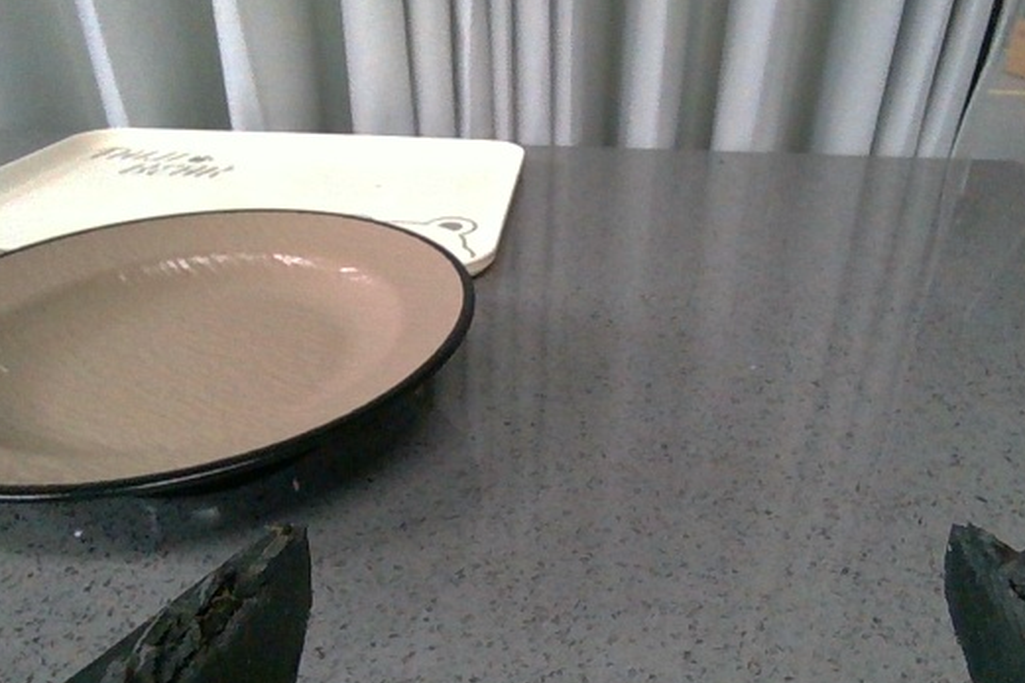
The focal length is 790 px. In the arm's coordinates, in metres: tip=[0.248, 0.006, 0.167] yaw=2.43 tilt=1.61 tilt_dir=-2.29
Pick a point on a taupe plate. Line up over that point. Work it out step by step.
Taupe plate: at (181, 351)
Going straight down, the gripper lands: below the picture
Offset right in the picture: about -0.167 m
Offset up in the picture: about 0.222 m
Picture right, in the arm's axes = (cos(yaw), sin(yaw)) = (cos(2.43), sin(2.43)) = (-0.757, 0.653)
Picture up, in the arm's axes = (-sin(yaw), cos(yaw)) = (-0.653, -0.757)
Move = offset right * picture right + offset up * picture up = -0.167 * (-0.757, 0.653) + 0.222 * (-0.653, -0.757) = (-0.019, -0.277) m
Target = tip + move = (0.248, 0.006) + (-0.019, -0.277) = (0.229, -0.271) m
Distance to move = sqrt((-0.019)^2 + (-0.277)^2) = 0.278 m
Lined up already (within 0.02 m)? 0.278 >= 0.02, so no
